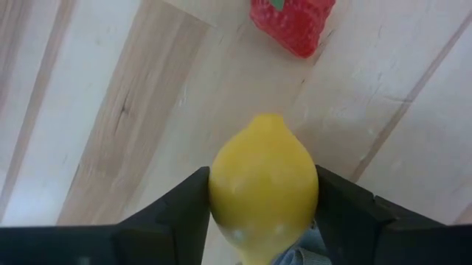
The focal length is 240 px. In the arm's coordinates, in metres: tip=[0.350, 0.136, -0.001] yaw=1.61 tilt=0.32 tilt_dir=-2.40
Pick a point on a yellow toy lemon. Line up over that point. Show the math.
Yellow toy lemon: pixel (262, 183)
Where the gripper would land: (260, 173)
Offset right in the picture ≈ 0.004 m
Offset up in the picture ≈ 0.005 m, ignoring height (the point only appears below the landing spot because of the viewpoint)
Picture right, in the arm's axes = (cos(yaw), sin(yaw)) = (cos(1.61), sin(1.61)) = (-0.039, 0.999)
Picture up, in the arm's axes = (-sin(yaw), cos(yaw)) = (-0.999, -0.039)
Move = offset right * picture right + offset up * picture up = 0.004 * (-0.039, 0.999) + 0.005 * (-0.999, -0.039) = (-0.005, 0.004) m
Goal = tip + move = (0.350, 0.136) + (-0.005, 0.004) = (0.345, 0.140) m
Distance to move = sqrt((-0.005)^2 + 0.004^2) = 0.006 m
Lined up before moving (within 0.02 m)? 0.006 < 0.02, so yes
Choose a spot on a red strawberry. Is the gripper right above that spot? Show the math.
Red strawberry: pixel (293, 25)
Where the gripper would land: (260, 173)
Offset right in the picture ≈ 0.013 m
Offset up in the picture ≈ 0.061 m
Picture right, in the arm's axes = (cos(yaw), sin(yaw)) = (cos(1.61), sin(1.61)) = (-0.039, 0.999)
Picture up, in the arm's axes = (-sin(yaw), cos(yaw)) = (-0.999, -0.039)
Move = offset right * picture right + offset up * picture up = 0.013 * (-0.039, 0.999) + 0.061 * (-0.999, -0.039) = (-0.061, 0.011) m
Goal = tip + move = (0.350, 0.136) + (-0.061, 0.011) = (0.289, 0.147) m
Distance to move = sqrt((-0.061)^2 + 0.011^2) = 0.062 m
Lined up (within 0.02 m)? 0.062 >= 0.02, so no
